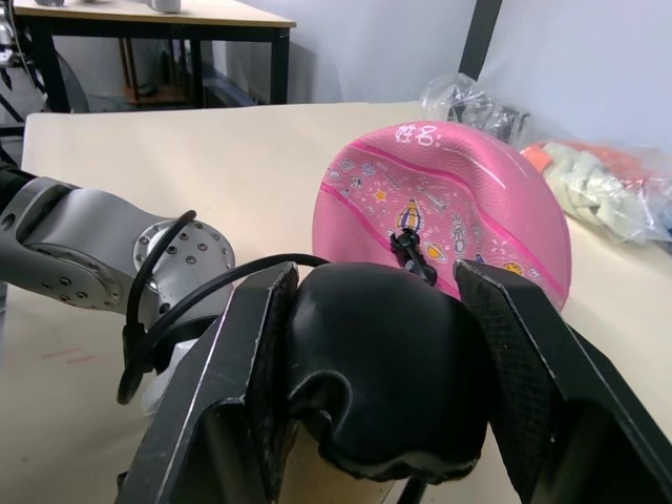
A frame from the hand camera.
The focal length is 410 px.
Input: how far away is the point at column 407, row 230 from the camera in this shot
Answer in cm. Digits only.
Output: 27.4
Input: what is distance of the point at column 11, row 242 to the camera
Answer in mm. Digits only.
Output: 208
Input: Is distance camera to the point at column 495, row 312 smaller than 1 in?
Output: no
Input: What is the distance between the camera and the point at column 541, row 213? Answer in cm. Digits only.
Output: 22.3
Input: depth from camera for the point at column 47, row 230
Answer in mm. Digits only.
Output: 216
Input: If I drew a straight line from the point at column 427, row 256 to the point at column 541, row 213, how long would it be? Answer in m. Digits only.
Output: 0.073
